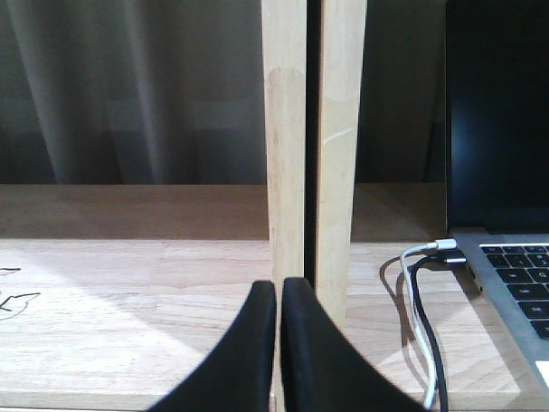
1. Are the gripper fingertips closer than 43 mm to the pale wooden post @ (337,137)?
no
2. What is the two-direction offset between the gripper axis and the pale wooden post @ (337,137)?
right 28 mm and up 23 mm
